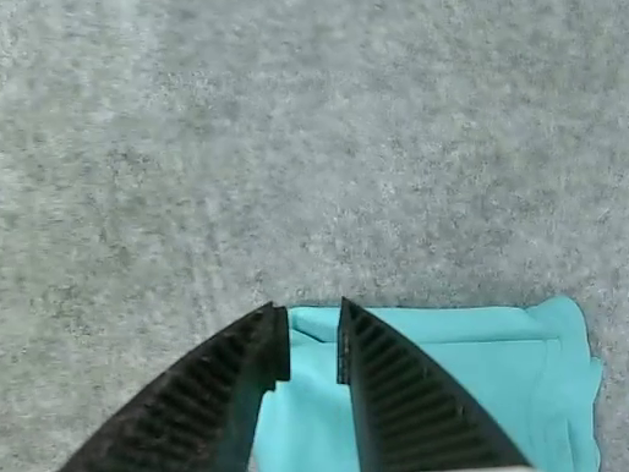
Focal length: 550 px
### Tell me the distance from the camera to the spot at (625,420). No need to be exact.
About 30 cm from the camera.

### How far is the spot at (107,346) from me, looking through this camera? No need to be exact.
Estimated at 27 cm.

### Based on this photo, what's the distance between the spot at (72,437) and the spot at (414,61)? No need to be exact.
Roughly 25 cm in a straight line.

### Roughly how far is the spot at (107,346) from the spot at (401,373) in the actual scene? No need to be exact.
About 20 cm apart.

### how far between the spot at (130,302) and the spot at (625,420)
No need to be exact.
Somewhere around 26 cm.

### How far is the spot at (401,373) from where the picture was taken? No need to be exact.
11 cm from the camera.

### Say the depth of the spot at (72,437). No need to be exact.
Estimated at 27 cm.

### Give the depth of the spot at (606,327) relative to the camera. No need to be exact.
It's 29 cm away.

